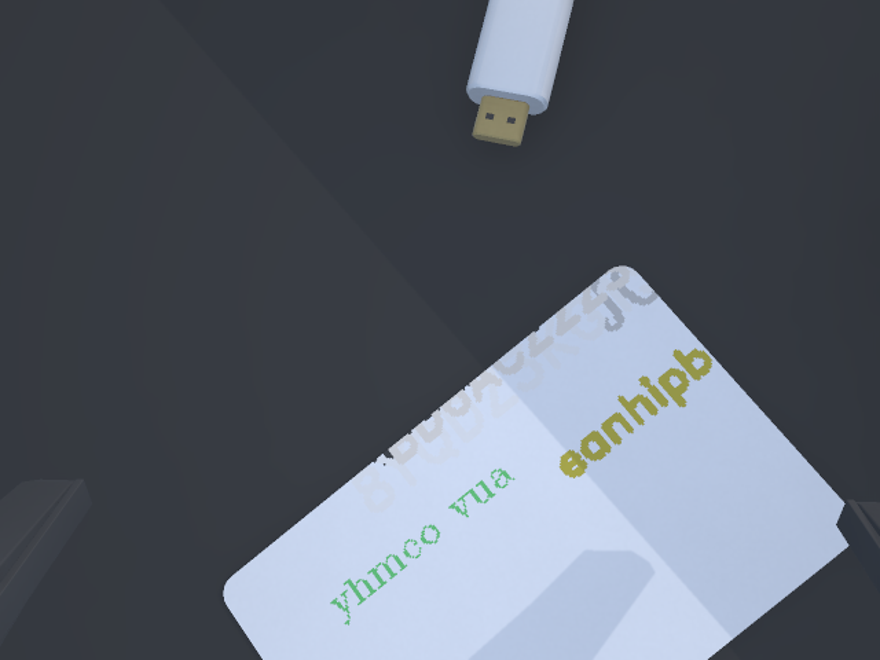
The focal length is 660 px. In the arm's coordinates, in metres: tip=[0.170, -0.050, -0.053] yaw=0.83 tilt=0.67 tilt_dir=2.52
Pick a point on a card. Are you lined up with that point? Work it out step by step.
Card: at (557, 510)
Going straight down, the gripper lands at: (472, 482)
Gap right in the picture: about 0.013 m
Gap up in the picture: about -0.004 m
Picture right, in the arm's axes = (cos(yaw), sin(yaw)) = (cos(0.83), sin(0.83)) = (0.675, 0.738)
Picture up, in the arm's axes = (-sin(yaw), cos(yaw)) = (-0.738, 0.675)
Move = gap right * picture right + gap up * picture up = 0.013 * (0.675, 0.738) + (-0.004) * (-0.738, 0.675) = (0.012, 0.007) m
New position = tip + move = (0.170, -0.050) + (0.012, 0.007) = (0.182, -0.043) m
Length of the move = sqrt(0.012^2 + 0.007^2) = 0.014 m
Lined up (within 0.02 m)? 0.014 < 0.02, so yes
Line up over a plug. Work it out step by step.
Plug: at (516, 65)
Going straight down, the gripper lands at: (472, 482)
Gap right in the picture: about 0.006 m
Gap up in the picture: about 0.068 m
Picture right, in the arm's axes = (cos(yaw), sin(yaw)) = (cos(0.83), sin(0.83)) = (0.675, 0.738)
Picture up, in the arm's axes = (-sin(yaw), cos(yaw)) = (-0.738, 0.675)
Move = gap right * picture right + gap up * picture up = 0.006 * (0.675, 0.738) + 0.068 * (-0.738, 0.675) = (-0.046, 0.050) m
New position = tip + move = (0.170, -0.050) + (-0.046, 0.050) = (0.124, 0.000) m
Length of the move = sqrt((-0.046)^2 + 0.050^2) = 0.068 m
Lined up to begin with (within 0.02 m)? 0.068 >= 0.02, so no
